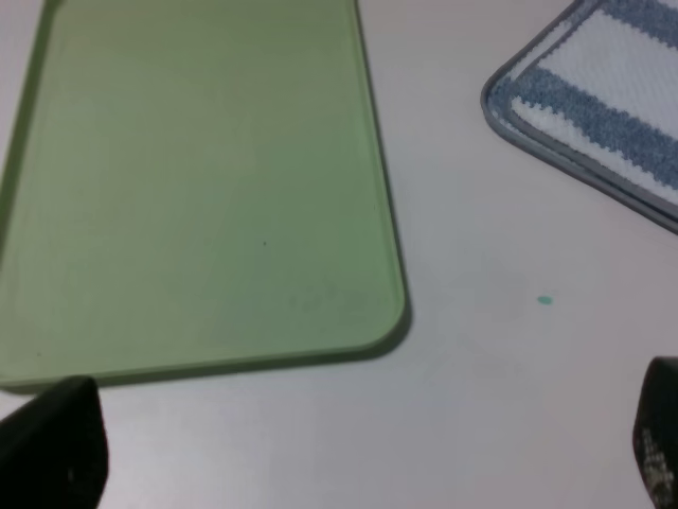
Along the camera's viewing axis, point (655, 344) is 387 mm out.
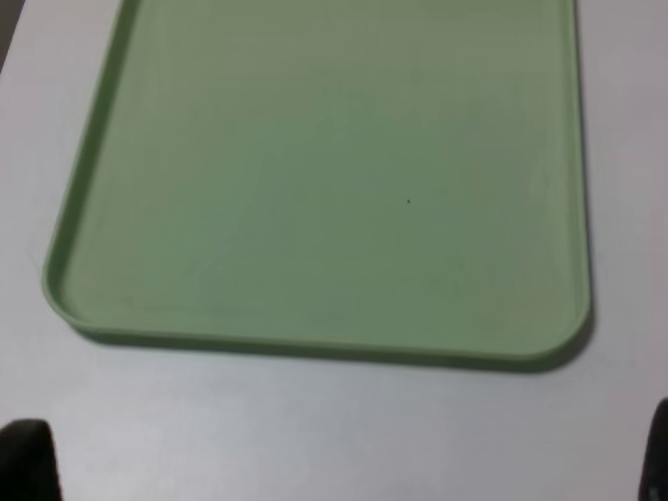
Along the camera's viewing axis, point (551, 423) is 364 mm out.
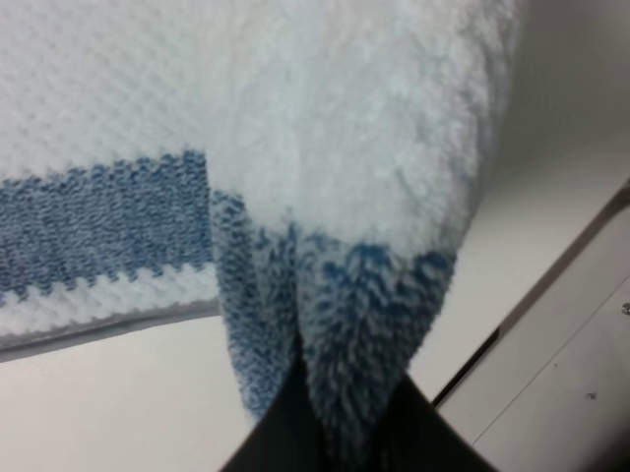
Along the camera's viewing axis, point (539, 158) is 228 mm out.
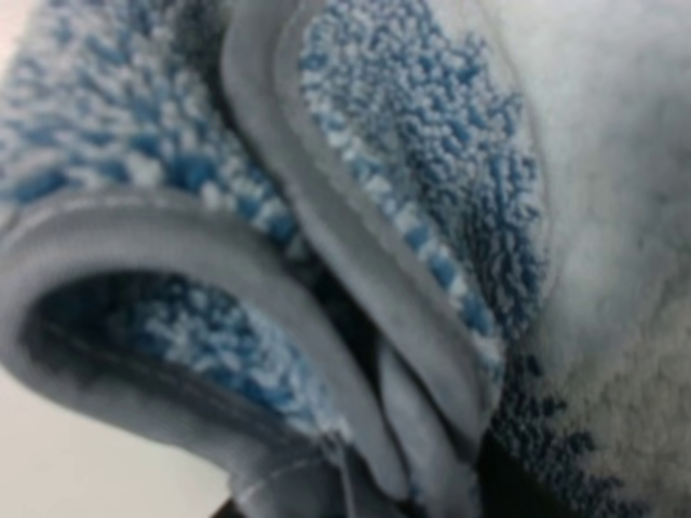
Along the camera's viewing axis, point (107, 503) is 166 mm out.
